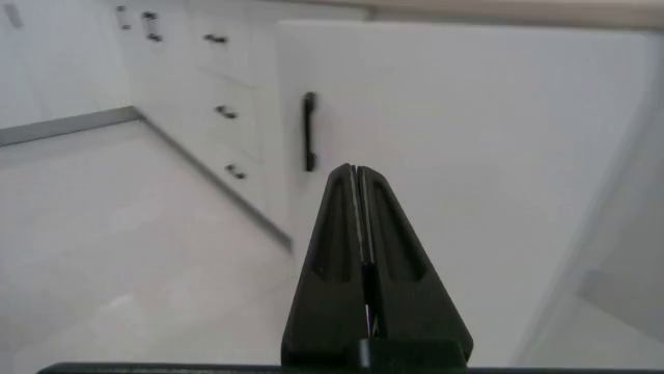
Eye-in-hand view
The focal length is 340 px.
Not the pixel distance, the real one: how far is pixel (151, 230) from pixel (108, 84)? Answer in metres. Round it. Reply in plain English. The vector from pixel (151, 230) to pixel (108, 84) has a length of 1.4 m.
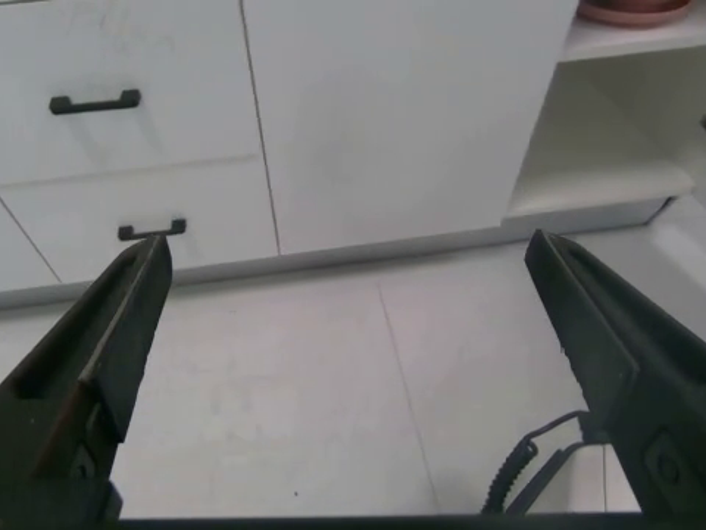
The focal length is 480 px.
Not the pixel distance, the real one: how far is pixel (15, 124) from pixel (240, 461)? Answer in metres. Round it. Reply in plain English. The vector from pixel (15, 124) to pixel (240, 461) has a length of 0.5 m.
